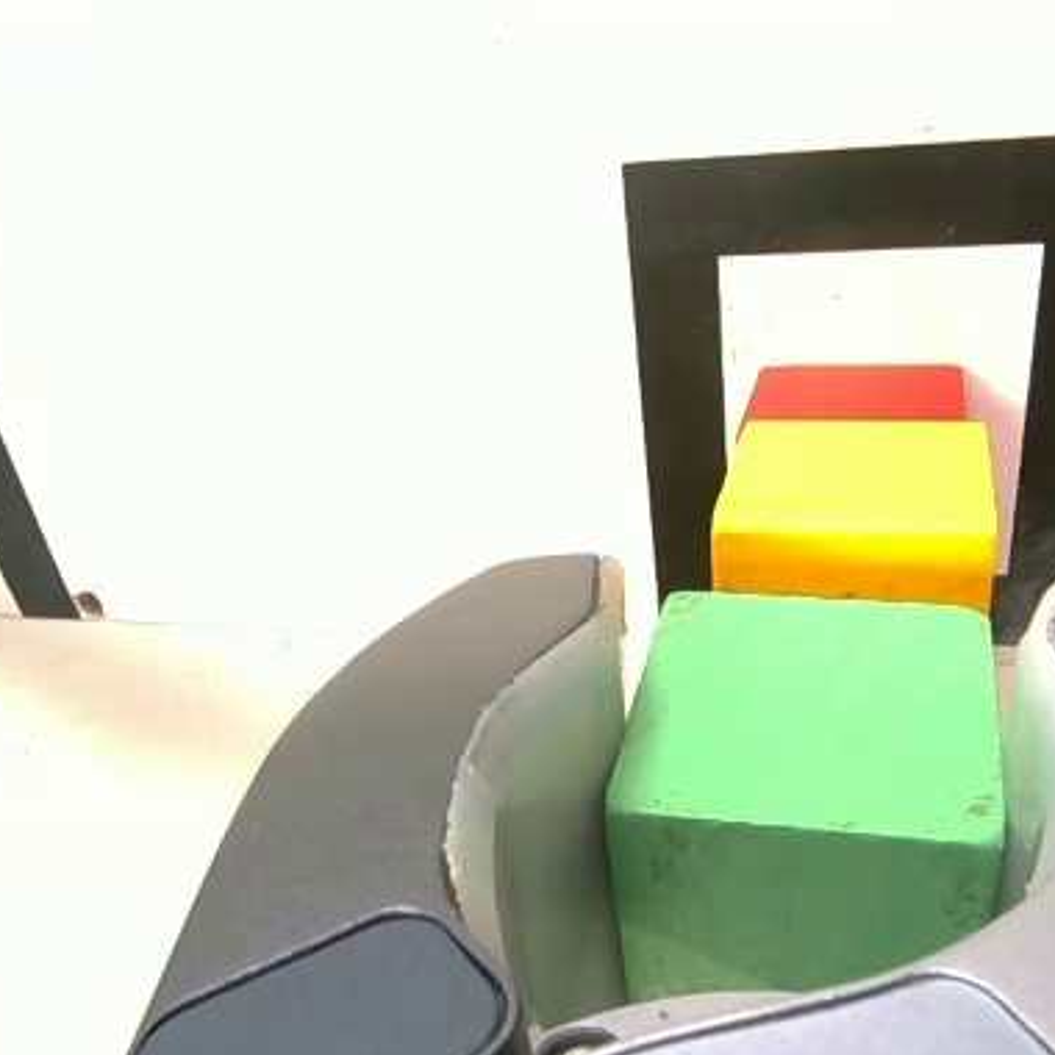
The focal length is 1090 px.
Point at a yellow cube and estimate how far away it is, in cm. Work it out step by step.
Location: (875, 512)
Opposite edges: (723, 496), (995, 518)
Apparent size = sqrt((995 - 723)^2 + (518 - 496)^2) = 273 px
Real size ≈ 3.9 cm
Depth = focal length * real size / apparent size = 1090 * 3.9 / 273 = 15.6 cm
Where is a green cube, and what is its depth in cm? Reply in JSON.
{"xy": [806, 812], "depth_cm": 10.4}
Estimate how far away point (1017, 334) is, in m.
0.211
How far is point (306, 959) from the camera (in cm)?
7.3
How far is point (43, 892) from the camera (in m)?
0.388
